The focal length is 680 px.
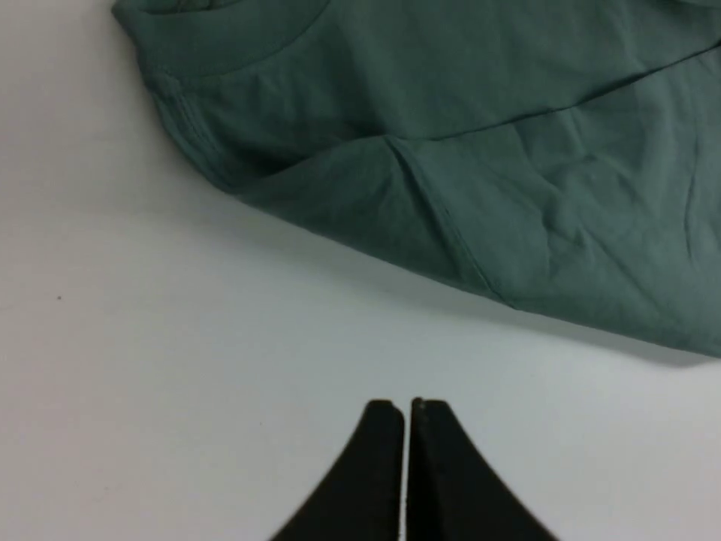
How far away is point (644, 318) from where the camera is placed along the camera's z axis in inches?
13.41

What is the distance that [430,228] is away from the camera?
272 mm

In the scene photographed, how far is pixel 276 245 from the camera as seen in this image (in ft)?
0.907

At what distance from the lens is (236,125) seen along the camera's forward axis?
0.896 ft

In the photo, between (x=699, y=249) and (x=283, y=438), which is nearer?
(x=283, y=438)

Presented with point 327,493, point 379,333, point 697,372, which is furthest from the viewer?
point 697,372

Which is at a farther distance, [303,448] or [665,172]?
[665,172]

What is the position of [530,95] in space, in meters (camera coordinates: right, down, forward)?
(0.085, -0.088, 0.338)

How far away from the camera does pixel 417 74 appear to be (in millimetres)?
311

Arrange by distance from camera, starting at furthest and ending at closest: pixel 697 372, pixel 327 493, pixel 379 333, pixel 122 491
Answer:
pixel 697 372 → pixel 379 333 → pixel 122 491 → pixel 327 493

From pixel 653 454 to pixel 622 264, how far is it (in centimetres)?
10.1

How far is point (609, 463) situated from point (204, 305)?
0.213 meters

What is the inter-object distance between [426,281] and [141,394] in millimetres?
128

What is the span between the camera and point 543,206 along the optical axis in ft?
1.034

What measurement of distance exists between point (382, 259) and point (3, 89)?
15.0cm

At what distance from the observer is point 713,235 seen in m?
0.394

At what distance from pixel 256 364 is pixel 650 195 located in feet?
0.761

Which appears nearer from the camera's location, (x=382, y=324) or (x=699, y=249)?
(x=382, y=324)

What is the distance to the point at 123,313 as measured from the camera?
0.812 ft

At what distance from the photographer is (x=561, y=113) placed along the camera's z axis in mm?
341

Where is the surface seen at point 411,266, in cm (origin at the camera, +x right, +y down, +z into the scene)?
(2.1, -0.2, 28.0)

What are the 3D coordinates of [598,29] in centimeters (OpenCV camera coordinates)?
(12.7, -12.9, 36.0)

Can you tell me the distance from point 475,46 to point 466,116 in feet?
0.126
